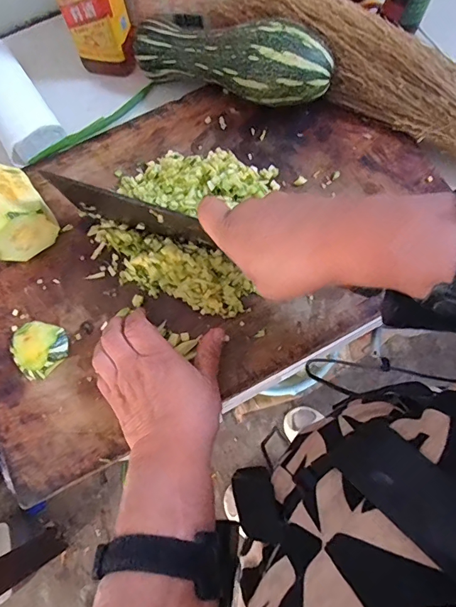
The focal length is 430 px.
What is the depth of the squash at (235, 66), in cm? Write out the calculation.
Opposite edges: (137, 62), (334, 62)
Real span ≈ 20.1 cm
Span in pixels = 334 − 137 = 197 px
Depth = focal length × real span ÷ span in pixels = 430 × 20.1 ÷ 197 = 43.9 cm
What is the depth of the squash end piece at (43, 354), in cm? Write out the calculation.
Opposite edges: (37, 320), (37, 380)
Real span ≈ 5.3 cm
Span in pixels = 380 − 320 = 60 px
Depth = focal length × real span ÷ span in pixels = 430 × 5.3 ÷ 60 = 38.0 cm
